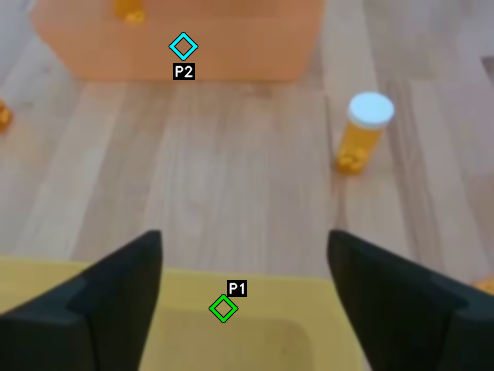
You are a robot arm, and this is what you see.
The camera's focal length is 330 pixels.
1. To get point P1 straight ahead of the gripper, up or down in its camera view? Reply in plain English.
For the fingers to point right at point P1, the wrist-cam view says move down.
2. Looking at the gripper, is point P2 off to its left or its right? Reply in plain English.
Horizontally, point P2 is offset from the gripper to the left.
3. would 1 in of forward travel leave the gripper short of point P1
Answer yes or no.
Yes.
